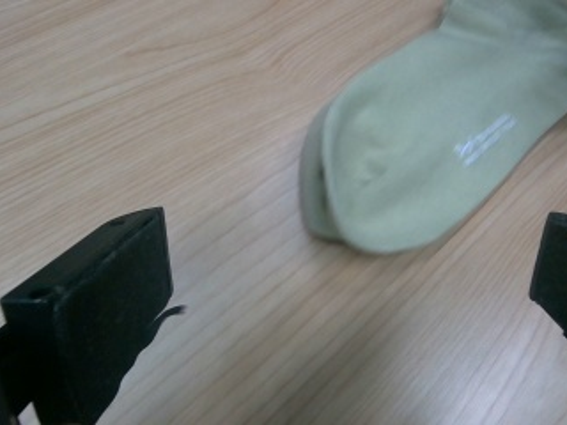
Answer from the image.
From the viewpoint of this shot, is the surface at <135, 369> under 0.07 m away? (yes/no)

no

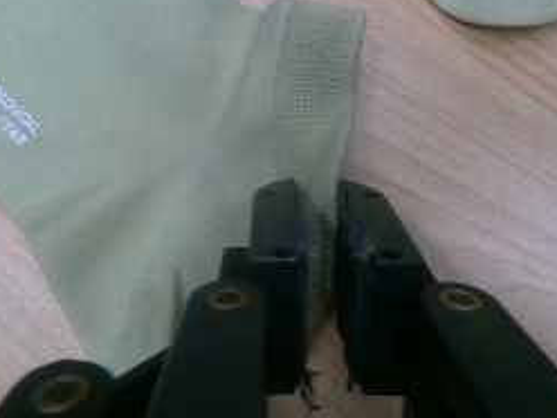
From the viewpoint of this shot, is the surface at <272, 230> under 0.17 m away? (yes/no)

yes

